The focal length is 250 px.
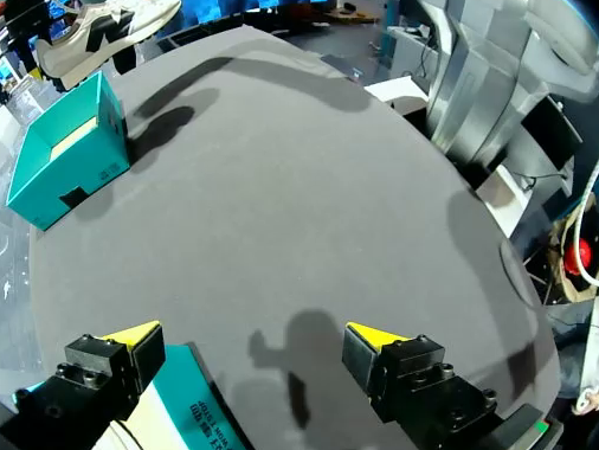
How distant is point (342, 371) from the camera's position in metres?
0.302

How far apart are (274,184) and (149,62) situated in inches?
33.02

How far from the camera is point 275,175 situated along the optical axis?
0.442 metres

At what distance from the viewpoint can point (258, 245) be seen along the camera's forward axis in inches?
15.05

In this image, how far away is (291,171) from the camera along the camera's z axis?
447mm

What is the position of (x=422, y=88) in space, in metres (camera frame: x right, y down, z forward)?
(0.618, -0.660, 0.981)

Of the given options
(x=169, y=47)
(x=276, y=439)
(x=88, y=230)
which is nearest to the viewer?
(x=276, y=439)

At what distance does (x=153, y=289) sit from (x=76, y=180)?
1.010 ft

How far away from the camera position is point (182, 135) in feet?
1.614

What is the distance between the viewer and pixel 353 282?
361 mm

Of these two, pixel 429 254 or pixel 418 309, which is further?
pixel 429 254

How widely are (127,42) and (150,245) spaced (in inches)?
14.87

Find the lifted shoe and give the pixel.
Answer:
[115, 26]

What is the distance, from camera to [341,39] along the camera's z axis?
243.7cm

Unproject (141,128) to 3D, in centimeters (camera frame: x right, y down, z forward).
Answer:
(-39.2, -25.5, 51.1)

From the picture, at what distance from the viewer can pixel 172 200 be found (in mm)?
415

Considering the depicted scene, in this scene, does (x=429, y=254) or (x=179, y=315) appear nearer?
(x=179, y=315)

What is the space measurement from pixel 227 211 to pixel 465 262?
43.5cm
